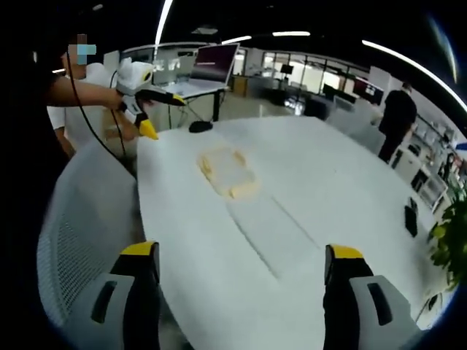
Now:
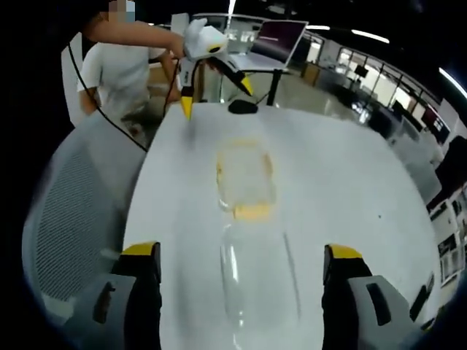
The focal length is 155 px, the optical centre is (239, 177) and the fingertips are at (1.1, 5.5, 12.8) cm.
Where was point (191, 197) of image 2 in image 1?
[192, 195]
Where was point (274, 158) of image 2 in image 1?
[243, 153]
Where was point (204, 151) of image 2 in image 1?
[185, 162]
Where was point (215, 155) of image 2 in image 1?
[196, 162]
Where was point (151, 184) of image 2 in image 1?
[154, 197]
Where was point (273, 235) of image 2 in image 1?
[265, 201]
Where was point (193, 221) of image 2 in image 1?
[202, 210]
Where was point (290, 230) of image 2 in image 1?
[277, 196]
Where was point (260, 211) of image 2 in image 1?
[249, 189]
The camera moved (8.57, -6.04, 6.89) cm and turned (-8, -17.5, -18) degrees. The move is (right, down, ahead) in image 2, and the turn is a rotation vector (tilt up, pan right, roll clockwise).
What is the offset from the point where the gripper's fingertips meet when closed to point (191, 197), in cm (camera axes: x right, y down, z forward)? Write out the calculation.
In image 1: (192, 195)
Lens distortion: small
Without the rotation = (192, 195) rotated by (8, 17.5, 18) degrees = (240, 166)
Parallax in x = 240 - 191 = 49 px
Pixels from centre = 240 - 239 = 1 px
Depth = (focal length * move right - pixels from centre * move ahead) / parallax = (155 * 8.57 - 1 * 6.89) / 49 = (1328.35 - 6.89) / 49 = 1321.46 / 49 = 27.0 cm
Right of the camera ~ -8.7 cm
Down from the camera ~ 3.8 cm
Offset = (right, down, depth) - fingertips = (-8.7, 3.8, 27.0) - (1.1, 5.5, 12.8) = (-9.8, -1.7, 14.2) cm
Between the fingers? no
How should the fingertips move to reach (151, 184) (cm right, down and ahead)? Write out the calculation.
In image 1: (154, 197)
Lens distortion: large, but it has little effect on this depth
Without the rotation = (154, 197) rotated by (8, 17.5, 18) degrees = (209, 157)
Parallax in x = 209 - 151 = 58 px
Pixels from centre = 209 - 239 = -30 px
Depth = (focal length * move right - pixels from centre * move ahead) / parallax = (155 * 8.57 - (-30) * 6.89) / 58 = (1328.35 - (-206.7)) / 58 = 1535.05 / 58 = 26.5 cm
Right of the camera ~ -17.1 cm
Down from the camera ~ 1.5 cm
Offset = (right, down, depth) - fingertips = (-17.1, 1.5, 26.5) - (1.1, 5.5, 12.8) = (-18.2, -4.0, 13.7) cm
Between the fingers? no
